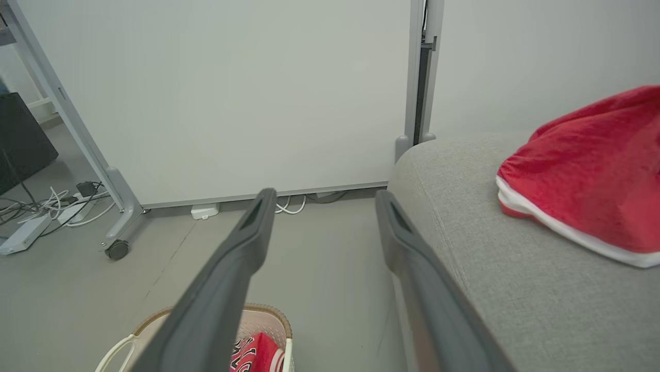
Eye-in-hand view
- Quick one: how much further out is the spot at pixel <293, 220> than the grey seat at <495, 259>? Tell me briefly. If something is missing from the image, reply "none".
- The gap is 62.2 centimetres.
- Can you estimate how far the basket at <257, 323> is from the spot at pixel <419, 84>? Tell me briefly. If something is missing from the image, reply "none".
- The distance is about 70.5 centimetres.
